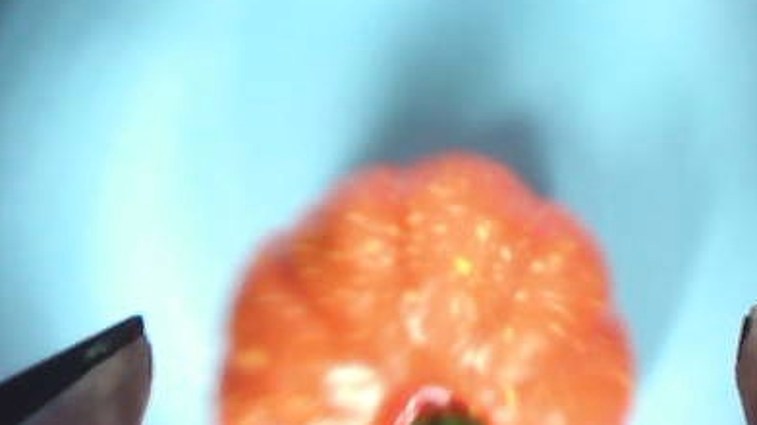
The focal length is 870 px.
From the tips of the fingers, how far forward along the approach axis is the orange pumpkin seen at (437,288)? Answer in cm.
0.9 centimetres
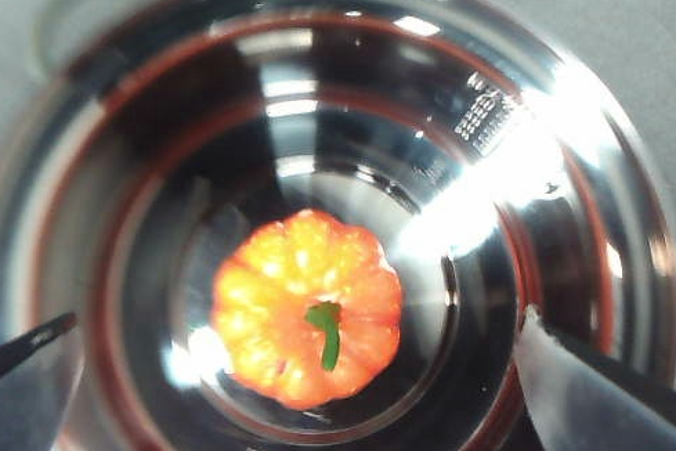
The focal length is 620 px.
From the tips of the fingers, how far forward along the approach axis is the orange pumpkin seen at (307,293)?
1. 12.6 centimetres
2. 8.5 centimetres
2.
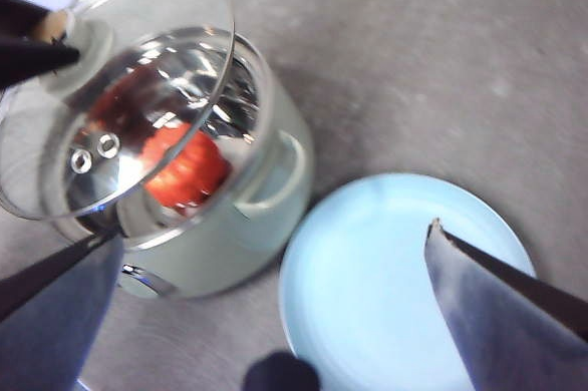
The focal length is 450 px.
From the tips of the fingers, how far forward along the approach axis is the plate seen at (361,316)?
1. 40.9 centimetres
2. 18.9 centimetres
2.
